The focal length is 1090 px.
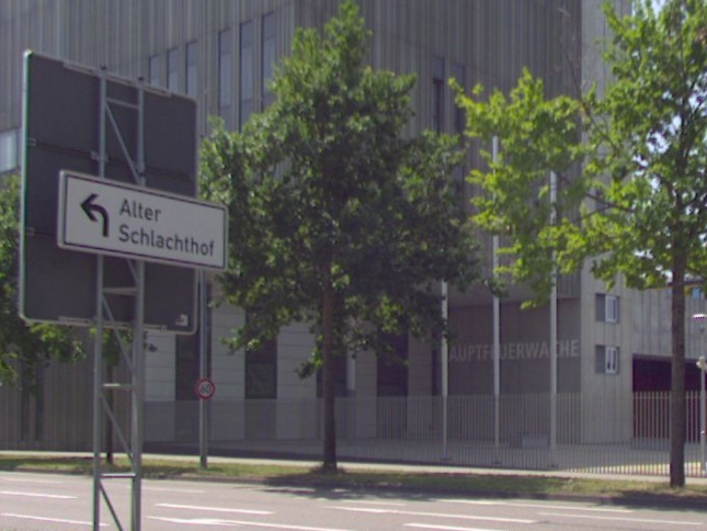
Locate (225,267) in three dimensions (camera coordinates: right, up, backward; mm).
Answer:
(-1051, -25, -9372)

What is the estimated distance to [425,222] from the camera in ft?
89.1

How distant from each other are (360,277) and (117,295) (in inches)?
422

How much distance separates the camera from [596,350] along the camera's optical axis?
53.1 metres

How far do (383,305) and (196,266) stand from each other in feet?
72.8

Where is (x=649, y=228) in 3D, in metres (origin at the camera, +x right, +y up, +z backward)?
(5.62, 0.70, -20.46)

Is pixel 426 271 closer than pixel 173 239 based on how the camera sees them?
No

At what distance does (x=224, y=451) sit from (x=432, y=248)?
15.5 metres

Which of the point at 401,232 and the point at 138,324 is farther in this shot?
the point at 138,324

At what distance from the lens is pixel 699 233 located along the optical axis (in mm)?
21080

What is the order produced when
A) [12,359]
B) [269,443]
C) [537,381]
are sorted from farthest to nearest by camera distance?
[537,381]
[12,359]
[269,443]

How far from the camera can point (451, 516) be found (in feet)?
56.9

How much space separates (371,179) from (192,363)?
918 inches

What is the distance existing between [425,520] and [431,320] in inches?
420

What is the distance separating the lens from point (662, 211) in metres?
20.4

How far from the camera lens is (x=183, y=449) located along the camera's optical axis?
1727 inches

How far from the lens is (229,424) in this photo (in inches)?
1635

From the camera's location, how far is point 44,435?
5120 cm

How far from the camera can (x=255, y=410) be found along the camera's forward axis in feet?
133

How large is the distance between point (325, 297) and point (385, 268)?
106 inches

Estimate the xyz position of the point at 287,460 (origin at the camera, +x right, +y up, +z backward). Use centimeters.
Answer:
(-229, -674, -3888)

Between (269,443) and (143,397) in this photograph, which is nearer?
(269,443)

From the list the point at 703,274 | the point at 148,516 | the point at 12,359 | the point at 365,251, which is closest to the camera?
the point at 148,516
